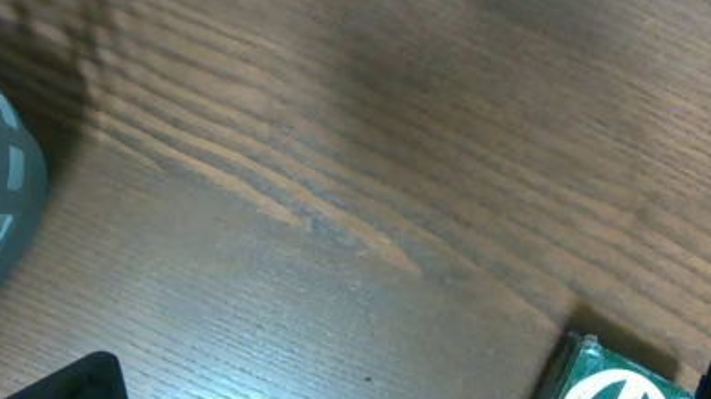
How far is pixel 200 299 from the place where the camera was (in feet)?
0.957

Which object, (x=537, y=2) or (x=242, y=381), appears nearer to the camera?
(x=242, y=381)

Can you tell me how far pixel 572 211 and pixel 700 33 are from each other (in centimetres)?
12.6

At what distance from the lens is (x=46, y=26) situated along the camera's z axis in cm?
30.6

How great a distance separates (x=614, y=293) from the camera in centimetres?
29.3

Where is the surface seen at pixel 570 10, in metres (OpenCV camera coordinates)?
(0.117, -0.103, 0.309)

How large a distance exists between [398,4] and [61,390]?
266mm

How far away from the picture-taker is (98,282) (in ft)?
0.959

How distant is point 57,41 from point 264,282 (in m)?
0.158

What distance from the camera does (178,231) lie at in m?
0.295

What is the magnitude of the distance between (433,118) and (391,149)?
0.089 feet

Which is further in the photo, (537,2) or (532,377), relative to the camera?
(537,2)

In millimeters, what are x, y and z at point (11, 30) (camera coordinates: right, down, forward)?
(-169, -84, 305)

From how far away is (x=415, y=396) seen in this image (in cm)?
28.7

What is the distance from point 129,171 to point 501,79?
0.629 ft

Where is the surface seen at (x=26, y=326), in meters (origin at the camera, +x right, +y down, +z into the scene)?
(-0.151, 0.059, 0.290)

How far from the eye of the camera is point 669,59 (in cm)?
30.7

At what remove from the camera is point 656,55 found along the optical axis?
30.7 cm

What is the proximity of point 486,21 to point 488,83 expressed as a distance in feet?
0.113

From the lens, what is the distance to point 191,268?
0.962 ft
